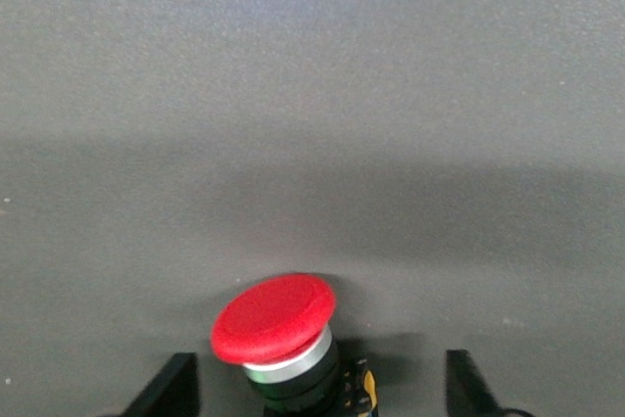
hmm, the red-capped button at (280, 315)... left of my hand or right?
Answer:
left
